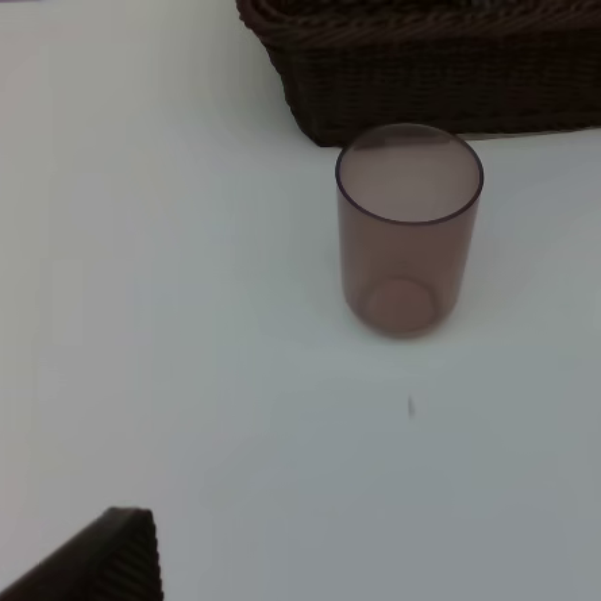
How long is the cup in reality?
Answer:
106 millimetres
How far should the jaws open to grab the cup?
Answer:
64 millimetres
